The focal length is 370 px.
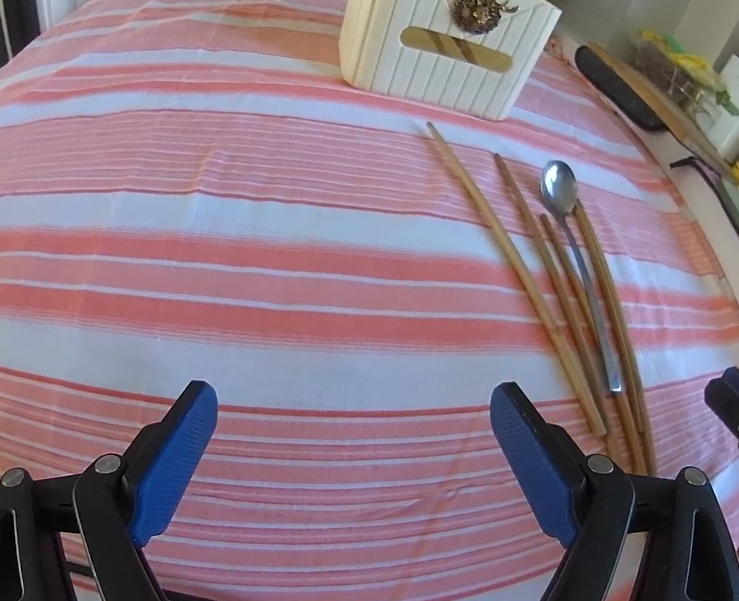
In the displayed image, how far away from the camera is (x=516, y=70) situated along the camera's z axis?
250mm

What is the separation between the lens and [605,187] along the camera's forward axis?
0.30 meters

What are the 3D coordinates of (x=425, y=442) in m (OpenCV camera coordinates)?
(0.023, 0.056, 0.140)

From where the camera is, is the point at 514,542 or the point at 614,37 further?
the point at 614,37

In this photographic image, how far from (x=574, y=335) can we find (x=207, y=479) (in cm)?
19.3

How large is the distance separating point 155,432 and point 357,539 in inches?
3.14

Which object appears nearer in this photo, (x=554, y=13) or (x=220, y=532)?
(x=220, y=532)

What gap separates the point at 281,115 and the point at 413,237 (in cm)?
12.5

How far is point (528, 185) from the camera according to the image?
0.841 ft

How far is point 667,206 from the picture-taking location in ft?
1.05

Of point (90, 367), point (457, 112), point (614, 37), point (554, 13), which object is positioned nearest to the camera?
point (90, 367)

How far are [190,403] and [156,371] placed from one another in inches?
1.85

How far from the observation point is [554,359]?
0.18m

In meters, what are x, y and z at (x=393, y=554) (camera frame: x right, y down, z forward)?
(0.010, 0.092, 0.114)

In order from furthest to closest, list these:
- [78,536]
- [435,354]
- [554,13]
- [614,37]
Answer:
1. [614,37]
2. [554,13]
3. [435,354]
4. [78,536]

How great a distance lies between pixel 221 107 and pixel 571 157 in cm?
30.6

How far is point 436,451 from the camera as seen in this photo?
0.14 m

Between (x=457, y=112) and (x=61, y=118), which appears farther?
(x=457, y=112)

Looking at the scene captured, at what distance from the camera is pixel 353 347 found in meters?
0.15

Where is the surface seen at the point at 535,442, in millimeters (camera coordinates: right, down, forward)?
(42, 35, 82)

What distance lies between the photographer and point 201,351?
136 millimetres

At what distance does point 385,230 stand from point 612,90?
54.2cm

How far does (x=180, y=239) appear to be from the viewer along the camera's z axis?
159mm
